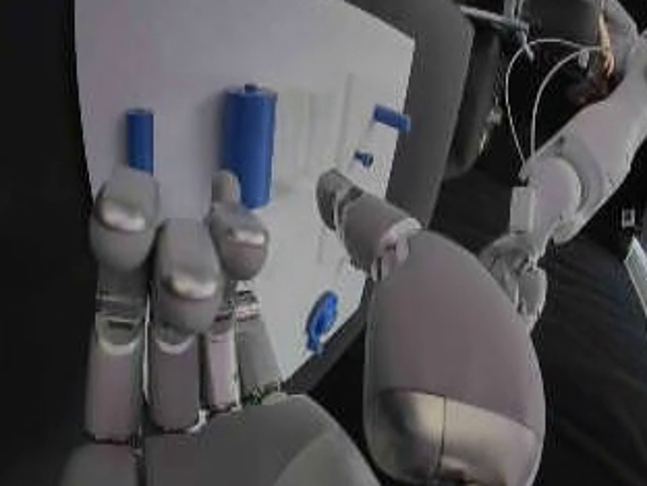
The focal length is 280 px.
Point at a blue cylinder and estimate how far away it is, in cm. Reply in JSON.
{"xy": [251, 113], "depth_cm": 15.0}
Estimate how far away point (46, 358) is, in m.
0.13
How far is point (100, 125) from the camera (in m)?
0.12
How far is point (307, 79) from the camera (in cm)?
21.0
